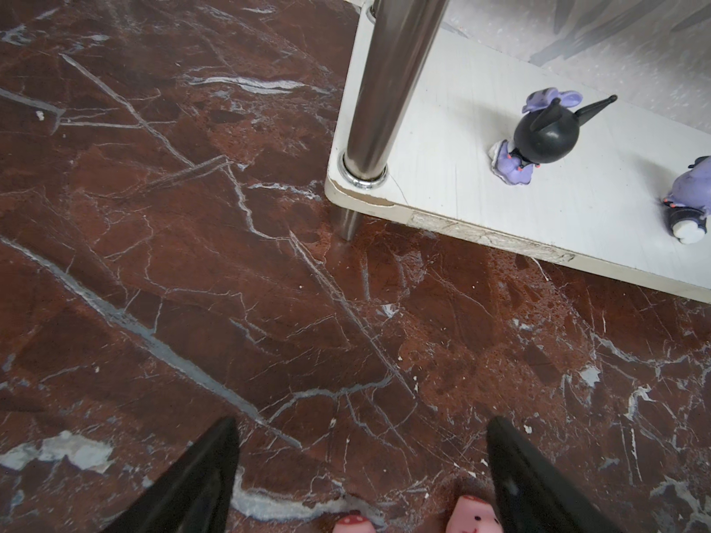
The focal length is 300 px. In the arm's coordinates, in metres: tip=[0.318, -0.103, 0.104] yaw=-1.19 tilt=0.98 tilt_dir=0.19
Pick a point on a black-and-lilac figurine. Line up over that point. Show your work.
Black-and-lilac figurine: pixel (546, 134)
Going straight down, the gripper lands at: (321, 433)
Offset right in the image ≈ 0.106 m
Offset up in the image ≈ 0.145 m
Image right, in the arm's axes = (cos(yaw), sin(yaw)) = (cos(-1.19), sin(-1.19)) = (0.372, -0.928)
Image up, in the arm's axes = (-sin(yaw), cos(yaw)) = (0.928, 0.372)
Move = offset right × image right + offset up × image up = 0.106 × (0.372, -0.928) + 0.145 × (0.928, 0.372) = (0.174, -0.044) m
Target = tip + move = (0.318, -0.103) + (0.174, -0.044) = (0.492, -0.147) m
Distance to move = √(0.174² + (-0.044)²) = 0.179 m
Lined up before moving (within 0.02 m)? 0.179 ≥ 0.02, so no
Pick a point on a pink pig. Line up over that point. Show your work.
Pink pig: pixel (466, 513)
Going straight down, the gripper lands at: (321, 433)
Offset right in the image ≈ 0.080 m
Offset up in the image ≈ -0.036 m
Image right, in the arm's axes = (cos(yaw), sin(yaw)) = (cos(-1.19), sin(-1.19)) = (0.372, -0.928)
Image up, in the arm's axes = (-sin(yaw), cos(yaw)) = (0.928, 0.372)
Move = offset right × image right + offset up × image up = 0.080 × (0.372, -0.928) + (-0.036) × (0.928, 0.372) = (-0.004, -0.088) m
Target = tip + move = (0.318, -0.103) + (-0.004, -0.088) = (0.314, -0.191) m
Distance to move = √((-0.004)² + (-0.088)²) = 0.088 m
Lined up before moving (within 0.02 m)? 0.088 ≥ 0.02, so no
